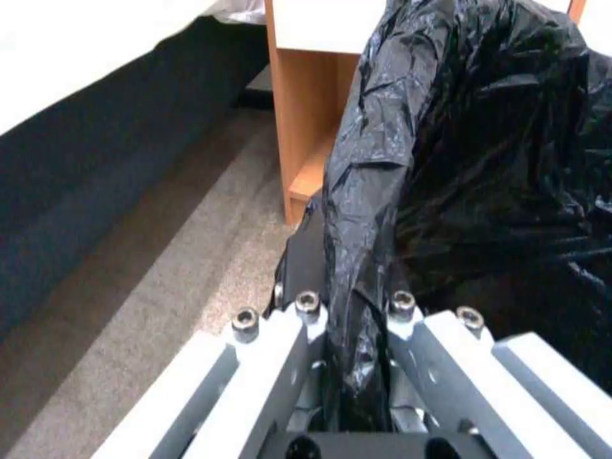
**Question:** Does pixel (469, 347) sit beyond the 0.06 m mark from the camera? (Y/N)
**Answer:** Y

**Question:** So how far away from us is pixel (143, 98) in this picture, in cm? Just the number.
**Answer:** 41.4

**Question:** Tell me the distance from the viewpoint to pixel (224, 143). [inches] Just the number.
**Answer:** 35.6

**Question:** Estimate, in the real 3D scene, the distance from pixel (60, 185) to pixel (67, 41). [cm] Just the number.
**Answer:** 13.3

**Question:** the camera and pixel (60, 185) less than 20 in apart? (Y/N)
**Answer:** Y

